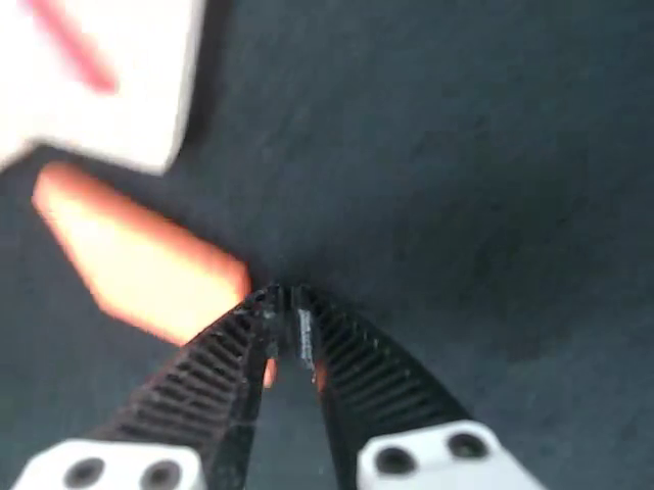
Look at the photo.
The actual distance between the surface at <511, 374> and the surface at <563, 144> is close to 2.6 in.
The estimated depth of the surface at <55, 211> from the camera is 4.1 in.
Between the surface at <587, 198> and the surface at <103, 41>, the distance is 3.8 in.
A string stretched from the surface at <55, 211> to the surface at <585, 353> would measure 5.2 in.
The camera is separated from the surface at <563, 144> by 3.5 in.
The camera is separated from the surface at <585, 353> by 4.7 in.
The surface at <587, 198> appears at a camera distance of 3.7 in.
